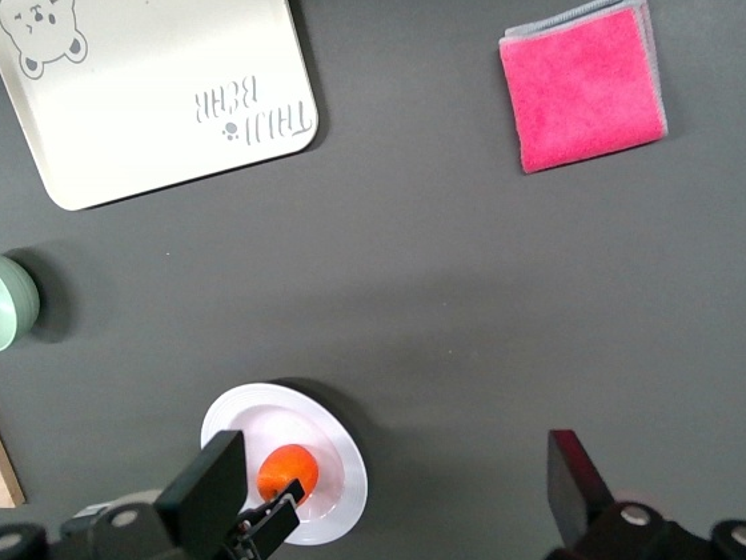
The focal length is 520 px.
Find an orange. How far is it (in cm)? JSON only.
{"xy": [291, 463], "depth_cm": 58.8}
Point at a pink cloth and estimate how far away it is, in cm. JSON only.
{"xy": [581, 67], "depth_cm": 42.8}
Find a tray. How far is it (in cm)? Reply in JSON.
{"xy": [148, 58], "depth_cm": 55.0}
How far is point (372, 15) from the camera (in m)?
0.477
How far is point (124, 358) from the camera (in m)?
0.674
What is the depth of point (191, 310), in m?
0.623
